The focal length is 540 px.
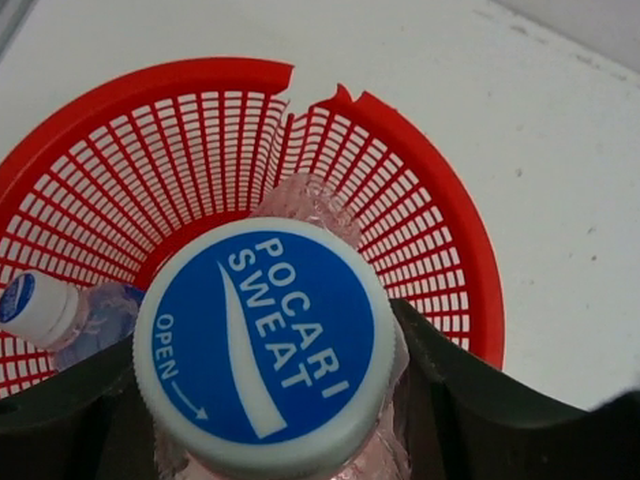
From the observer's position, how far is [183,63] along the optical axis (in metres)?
0.256

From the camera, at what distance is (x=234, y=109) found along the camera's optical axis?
0.943ft

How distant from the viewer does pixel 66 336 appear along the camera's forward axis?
9.85 inches

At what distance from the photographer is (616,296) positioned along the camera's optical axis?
1.635 ft

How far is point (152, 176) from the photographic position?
32.8 centimetres

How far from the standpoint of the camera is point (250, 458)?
72 millimetres

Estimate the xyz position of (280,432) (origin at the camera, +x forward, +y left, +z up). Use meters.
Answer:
(0.074, 0.006, -0.027)

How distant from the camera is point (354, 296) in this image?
87 mm

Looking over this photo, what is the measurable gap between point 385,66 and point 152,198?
27.0 centimetres

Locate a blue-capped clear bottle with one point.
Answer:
(266, 340)

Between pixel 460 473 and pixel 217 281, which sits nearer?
pixel 460 473

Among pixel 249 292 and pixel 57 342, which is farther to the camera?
pixel 57 342

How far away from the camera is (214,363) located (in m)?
0.080

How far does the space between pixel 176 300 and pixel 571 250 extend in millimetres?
487

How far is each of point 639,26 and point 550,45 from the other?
77 millimetres

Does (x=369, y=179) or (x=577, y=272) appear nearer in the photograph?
(x=369, y=179)

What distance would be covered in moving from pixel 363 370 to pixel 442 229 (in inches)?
8.29

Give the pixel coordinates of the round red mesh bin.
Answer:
[187, 149]

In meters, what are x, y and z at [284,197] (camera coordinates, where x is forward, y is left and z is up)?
(0.325, 0.022, 0.026)
